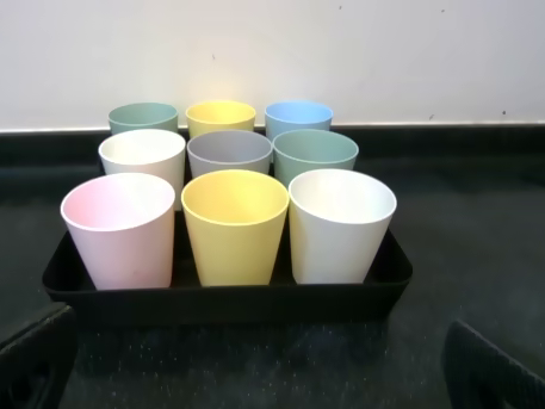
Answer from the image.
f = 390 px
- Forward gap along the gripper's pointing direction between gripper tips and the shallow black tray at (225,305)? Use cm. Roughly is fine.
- 15 centimeters forward.
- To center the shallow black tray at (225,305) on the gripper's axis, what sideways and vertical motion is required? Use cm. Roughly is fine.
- It's 2 centimeters left and 11 centimeters down.
